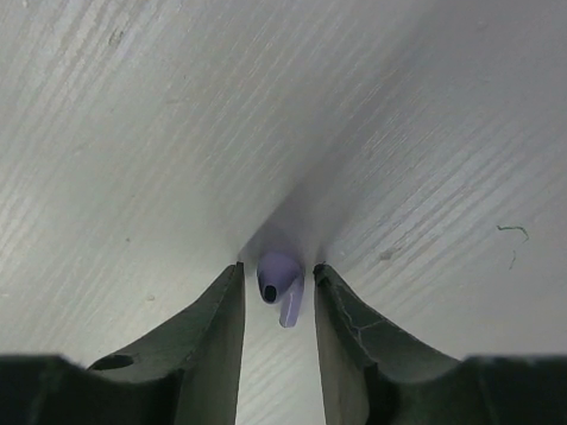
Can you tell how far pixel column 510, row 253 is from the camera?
roughly 0.145 meters
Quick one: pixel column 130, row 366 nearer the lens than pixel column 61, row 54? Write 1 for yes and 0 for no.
1
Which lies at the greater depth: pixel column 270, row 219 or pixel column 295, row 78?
pixel column 270, row 219
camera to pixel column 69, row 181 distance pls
roughly 0.138 meters
